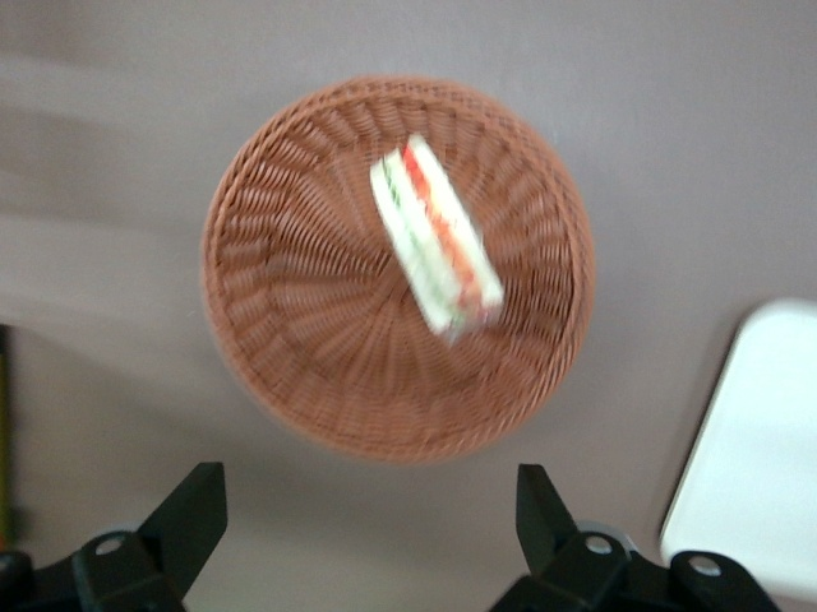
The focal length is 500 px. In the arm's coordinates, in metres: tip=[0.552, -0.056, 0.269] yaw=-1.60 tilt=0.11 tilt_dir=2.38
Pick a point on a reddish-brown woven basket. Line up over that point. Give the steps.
Reddish-brown woven basket: at (319, 325)
Where the gripper would land: (417, 299)
Error right in the picture ≈ -0.084 m
Error up in the picture ≈ -0.023 m
Picture right, in the arm's axes = (cos(yaw), sin(yaw)) = (cos(-1.60), sin(-1.60)) = (-0.029, -1.000)
Picture up, in the arm's axes = (-sin(yaw), cos(yaw)) = (1.000, -0.029)
Move = error right × picture right + error up × picture up = -0.084 × (-0.029, -1.000) + (-0.023) × (1.000, -0.029) = (-0.021, 0.085) m
Target = tip + move = (0.552, -0.056) + (-0.021, 0.085) = (0.531, 0.029) m
Distance to move = √((-0.021)² + 0.085²) = 0.088 m
Already lined up (within 0.02 m)? 0.088 ≥ 0.02, so no
